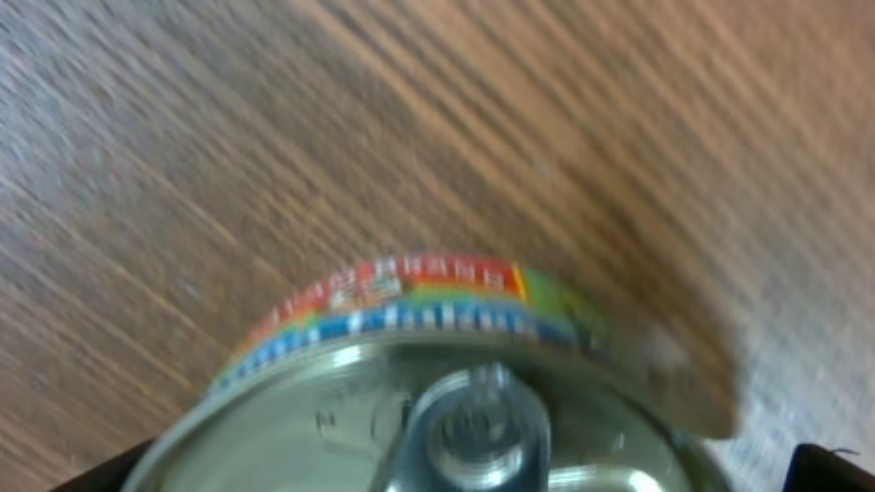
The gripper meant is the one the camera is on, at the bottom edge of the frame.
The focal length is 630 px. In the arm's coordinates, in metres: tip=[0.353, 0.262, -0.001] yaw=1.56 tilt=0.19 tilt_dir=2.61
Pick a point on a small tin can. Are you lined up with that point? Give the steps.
Small tin can: pixel (425, 444)
Going straight down, the gripper lands at: (476, 439)
Gap right in the picture ≈ -0.008 m
Gap up in the picture ≈ 0.017 m
Picture right, in the arm's axes = (cos(yaw), sin(yaw)) = (cos(1.56), sin(1.56)) = (0.011, 1.000)
Picture up, in the arm's axes = (-sin(yaw), cos(yaw)) = (-1.000, 0.011)
Move = gap right · picture right + gap up · picture up = -0.008 · (0.011, 1.000) + 0.017 · (-1.000, 0.011) = (-0.017, -0.008) m
New position = tip + move = (0.353, 0.262) + (-0.017, -0.008) = (0.336, 0.254) m
Length of the move = √((-0.017)² + (-0.008)²) = 0.019 m
Lined up (within 0.02 m)? 0.019 < 0.02, so yes
